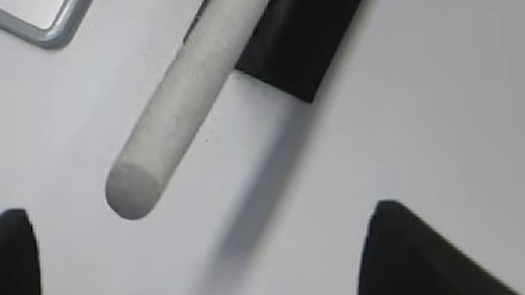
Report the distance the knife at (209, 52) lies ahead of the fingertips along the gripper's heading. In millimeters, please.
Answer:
100mm
